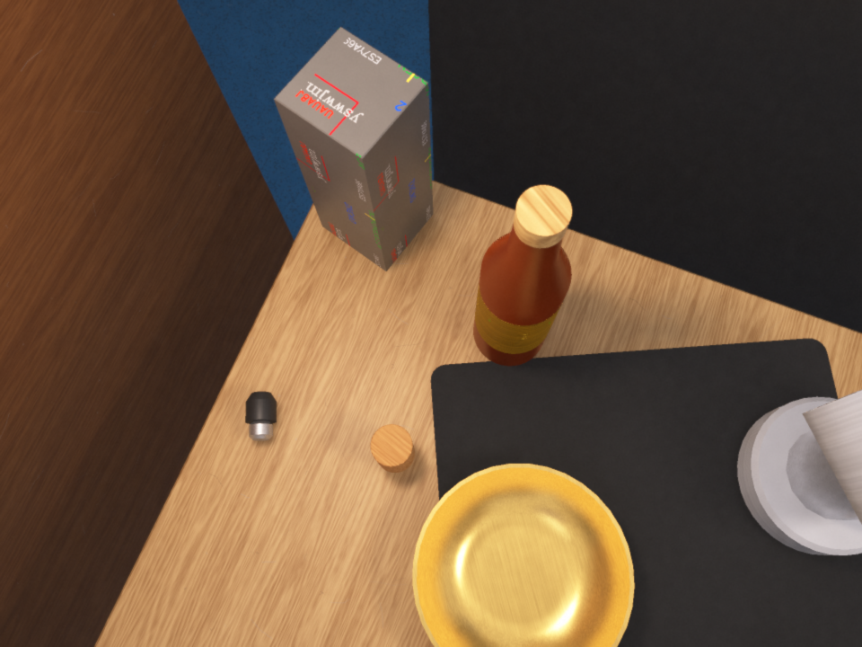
- Please determine whether the plug at <260, 415> is closer to the camera than the box at <362, 145>.
- No.
- Work out how far the bowl at <523, 563> is from the camera's viewpoint.
- 56.2 cm.
- Which is further off, the cylinder at <392, 447> or the spot at <768, 6>?
- The spot at <768, 6>.
- How long would a straight line from the cylinder at <392, 447> to the spot at <768, 6> be?
- 49.7 cm.
- Say the depth of the spot at <32, 3>.
- 44.3 cm.
- Estimate, in the real 3D scene, the distance from the bowl at <523, 563> to the box at <362, 145>.
- 33.0 cm.
- Distance from the plug at <260, 415> to the spot at <209, 181>?
- 27.4 cm.
